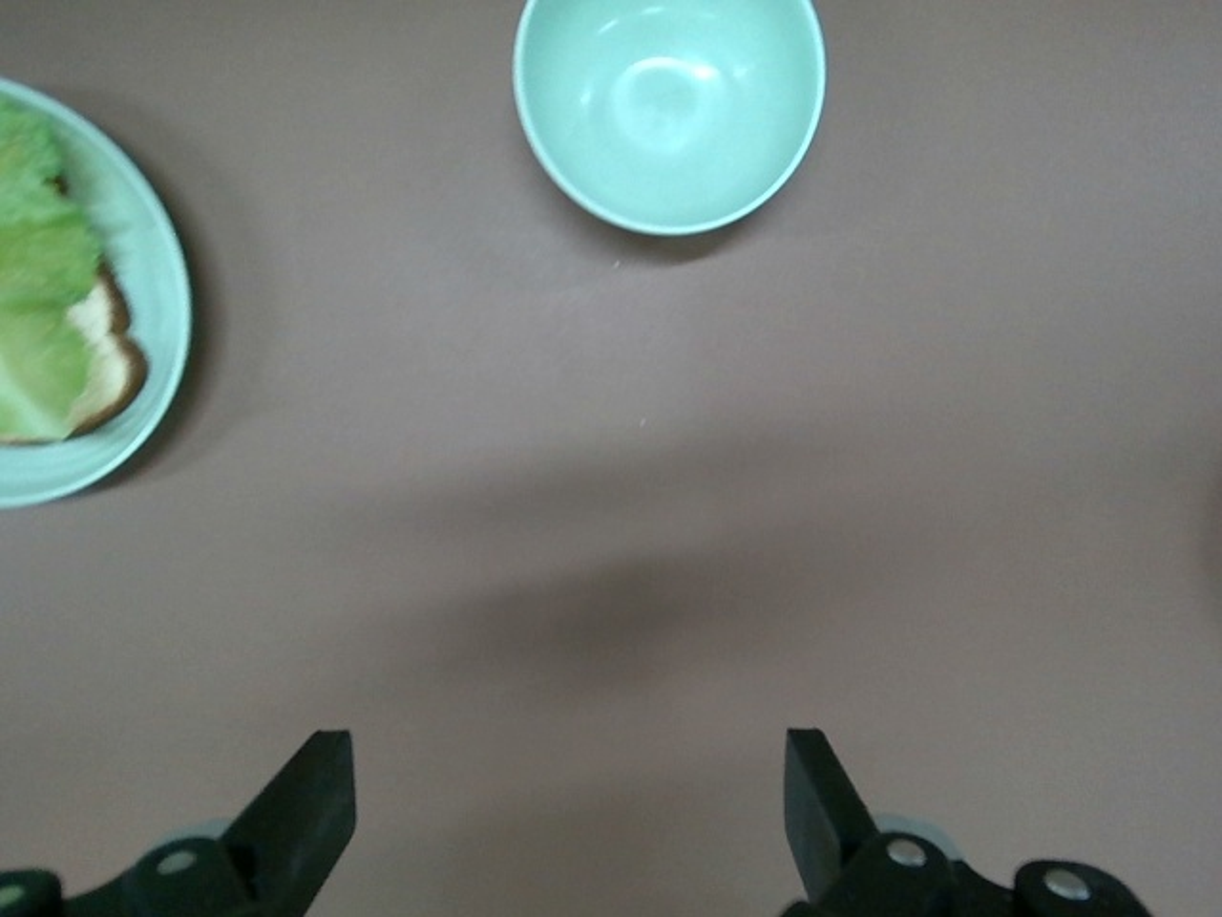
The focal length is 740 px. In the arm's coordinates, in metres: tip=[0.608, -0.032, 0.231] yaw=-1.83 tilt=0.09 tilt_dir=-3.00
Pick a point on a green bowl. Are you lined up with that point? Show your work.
Green bowl: pixel (669, 113)
Where the gripper would land: (582, 509)
Gap right in the image ≈ 0.048 m
Gap up in the image ≈ 0.198 m
Image right, in the arm's axes = (cos(yaw), sin(yaw)) = (cos(-1.83), sin(-1.83)) = (-0.256, -0.967)
Image up, in the arm's axes = (-sin(yaw), cos(yaw)) = (0.967, -0.256)
Move = gap right × image right + gap up × image up = 0.048 × (-0.256, -0.967) + 0.198 × (0.967, -0.256) = (0.179, -0.097) m
Goal = tip + move = (0.608, -0.032) + (0.179, -0.097) = (0.787, -0.129) m
Distance to move = √(0.179² + (-0.097)²) = 0.204 m
Lined up (within 0.02 m)? 0.204 ≥ 0.02, so no
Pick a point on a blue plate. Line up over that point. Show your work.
Blue plate: pixel (142, 247)
Where the gripper would land: (582, 509)
Gap right in the image ≈ -0.213 m
Gap up in the image ≈ 0.140 m
Image right, in the arm's axes = (cos(yaw), sin(yaw)) = (cos(-1.83), sin(-1.83)) = (-0.256, -0.967)
Image up, in the arm's axes = (-sin(yaw), cos(yaw)) = (0.967, -0.256)
Move = gap right × image right + gap up × image up = -0.213 × (-0.256, -0.967) + 0.140 × (0.967, -0.256) = (0.190, 0.170) m
Goal = tip + move = (0.608, -0.032) + (0.190, 0.170) = (0.798, 0.138) m
Distance to move = √(0.190² + 0.170²) = 0.255 m
Lined up already (within 0.02 m)? 0.255 ≥ 0.02, so no
